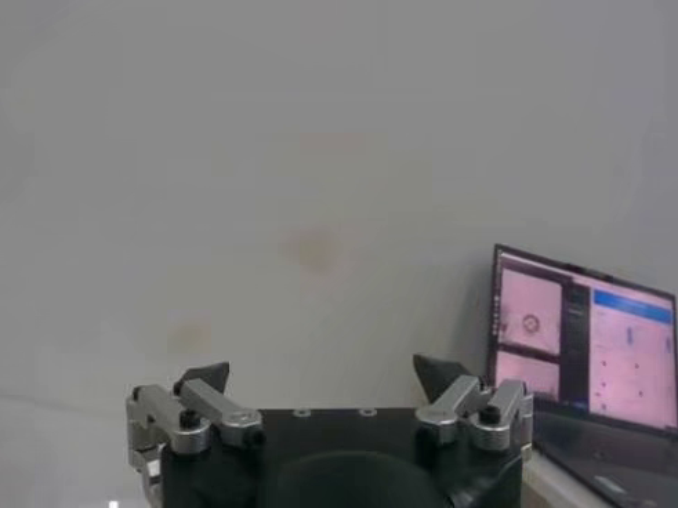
**Can you tell how far the spot at (x=634, y=155) is from the camera? Measure in cm.**
~84.0 cm

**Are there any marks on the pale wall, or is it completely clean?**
It has a few faint, blurry brownish smudges.

**From this vantage point, how far off is the laptop @ (x=586, y=345)? Measure in cm.**
~75.3 cm

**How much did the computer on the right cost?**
Can't tell from the photo.

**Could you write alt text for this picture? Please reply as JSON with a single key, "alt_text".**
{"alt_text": "A black and silver robot gripper in front of a plain pale wall, with an open laptop at the right."}

